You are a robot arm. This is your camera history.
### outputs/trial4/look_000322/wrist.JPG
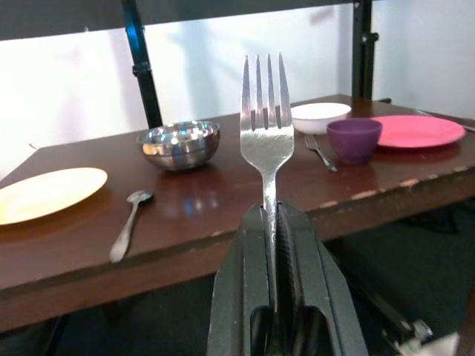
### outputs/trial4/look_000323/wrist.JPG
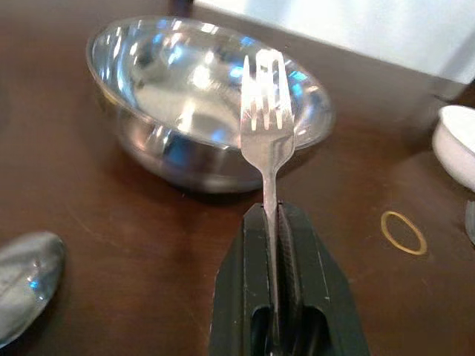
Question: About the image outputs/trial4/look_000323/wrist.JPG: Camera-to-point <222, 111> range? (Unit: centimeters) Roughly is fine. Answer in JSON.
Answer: {"value_cm": 24}

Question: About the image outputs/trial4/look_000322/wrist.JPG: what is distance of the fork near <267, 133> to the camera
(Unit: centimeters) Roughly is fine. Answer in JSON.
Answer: {"value_cm": 12}

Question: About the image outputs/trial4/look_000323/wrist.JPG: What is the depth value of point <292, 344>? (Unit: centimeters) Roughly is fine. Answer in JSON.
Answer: {"value_cm": 7}

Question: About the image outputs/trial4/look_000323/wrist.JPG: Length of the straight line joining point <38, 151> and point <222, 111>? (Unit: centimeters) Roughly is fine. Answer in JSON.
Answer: {"value_cm": 13}

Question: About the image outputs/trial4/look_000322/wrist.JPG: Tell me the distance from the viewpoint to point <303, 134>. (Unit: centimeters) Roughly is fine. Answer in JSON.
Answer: {"value_cm": 67}

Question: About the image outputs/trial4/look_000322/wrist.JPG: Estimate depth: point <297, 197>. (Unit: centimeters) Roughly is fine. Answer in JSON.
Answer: {"value_cm": 41}

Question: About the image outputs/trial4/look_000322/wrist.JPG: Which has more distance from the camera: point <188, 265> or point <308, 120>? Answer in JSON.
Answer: {"value": "point <308, 120>"}

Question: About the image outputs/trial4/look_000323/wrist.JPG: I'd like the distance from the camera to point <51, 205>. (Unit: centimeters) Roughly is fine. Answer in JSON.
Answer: {"value_cm": 17}

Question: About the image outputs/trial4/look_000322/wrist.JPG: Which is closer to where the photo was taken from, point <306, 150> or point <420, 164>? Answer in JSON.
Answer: {"value": "point <420, 164>"}

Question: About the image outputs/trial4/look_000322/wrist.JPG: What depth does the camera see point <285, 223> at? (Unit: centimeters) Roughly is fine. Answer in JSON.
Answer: {"value_cm": 9}

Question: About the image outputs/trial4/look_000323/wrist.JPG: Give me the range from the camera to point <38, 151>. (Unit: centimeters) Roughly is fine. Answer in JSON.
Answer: {"value_cm": 19}

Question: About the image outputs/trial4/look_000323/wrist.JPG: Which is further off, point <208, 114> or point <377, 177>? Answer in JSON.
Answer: {"value": "point <377, 177>"}

